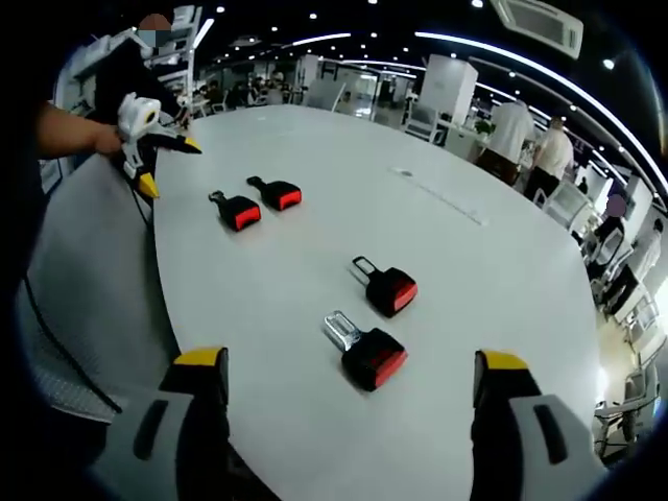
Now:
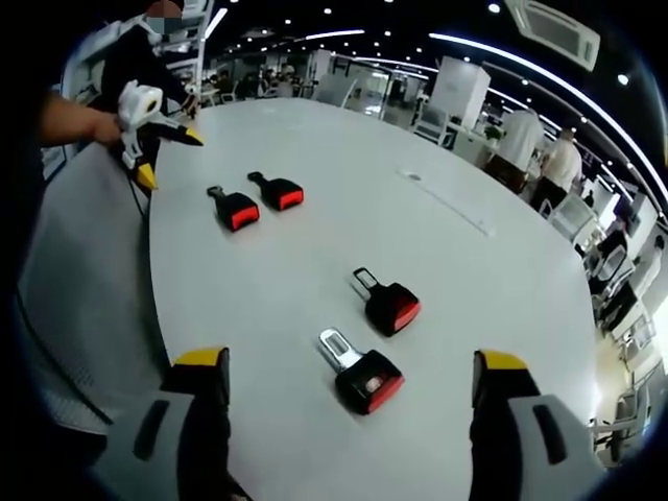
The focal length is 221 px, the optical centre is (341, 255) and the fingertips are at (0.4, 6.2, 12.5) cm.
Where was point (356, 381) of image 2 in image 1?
[362, 357]
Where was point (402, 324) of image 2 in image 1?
[401, 304]
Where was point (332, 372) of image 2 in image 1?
[337, 351]
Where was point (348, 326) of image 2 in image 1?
[350, 309]
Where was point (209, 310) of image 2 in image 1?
[215, 306]
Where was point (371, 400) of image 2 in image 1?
[377, 374]
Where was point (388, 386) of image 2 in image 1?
[393, 361]
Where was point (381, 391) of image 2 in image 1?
[386, 366]
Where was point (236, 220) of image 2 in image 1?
[239, 221]
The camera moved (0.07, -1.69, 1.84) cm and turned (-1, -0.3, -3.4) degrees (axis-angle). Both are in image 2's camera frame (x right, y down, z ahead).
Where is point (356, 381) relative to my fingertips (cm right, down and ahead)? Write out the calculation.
Same point in image 1: (362, 357)
Lens distortion: too large to triangulate
Estimated depth: about 15.7 cm
Right of the camera: about 1.2 cm
Down from the camera: about 10.1 cm
From the fingertips = (right, down, depth) - fingertips = (1.2, 10.1, 15.7) - (0.4, 6.2, 12.5) = (0.8, 3.9, 3.2) cm
Between the fingers? no
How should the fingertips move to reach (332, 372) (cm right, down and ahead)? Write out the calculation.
Same point in image 1: (337, 351)
Lens distortion: too large to triangulate
Estimated depth: about 18.5 cm
Right of the camera: about -0.9 cm
Down from the camera: about 10.8 cm
From the fingertips = (right, down, depth) - fingertips = (-0.9, 10.8, 18.5) - (0.4, 6.2, 12.5) = (-1.3, 4.6, 6.0) cm
Between the fingers? no
